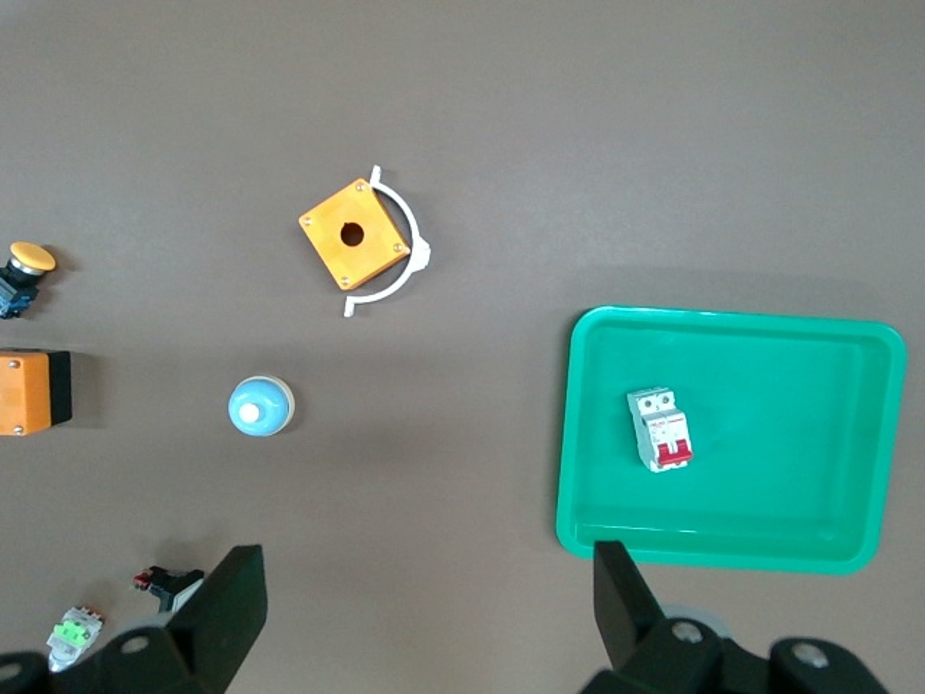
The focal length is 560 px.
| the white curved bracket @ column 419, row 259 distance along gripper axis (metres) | 0.41 |
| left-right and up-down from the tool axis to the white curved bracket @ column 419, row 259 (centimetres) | 3 to the left, 10 up |
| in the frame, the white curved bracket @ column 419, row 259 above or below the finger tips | above |
